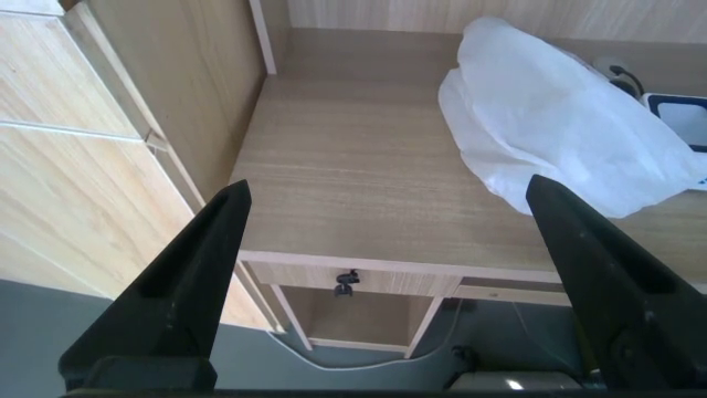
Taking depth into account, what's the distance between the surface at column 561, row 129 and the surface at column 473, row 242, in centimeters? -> 14.9 centimeters
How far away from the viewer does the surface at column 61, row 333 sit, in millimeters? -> 1062 millimeters
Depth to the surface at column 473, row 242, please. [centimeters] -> 41.7 centimeters
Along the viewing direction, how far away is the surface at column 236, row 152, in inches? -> 21.4 inches
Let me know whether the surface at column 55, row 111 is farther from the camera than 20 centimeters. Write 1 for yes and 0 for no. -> 1
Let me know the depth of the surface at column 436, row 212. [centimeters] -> 44.1 centimeters
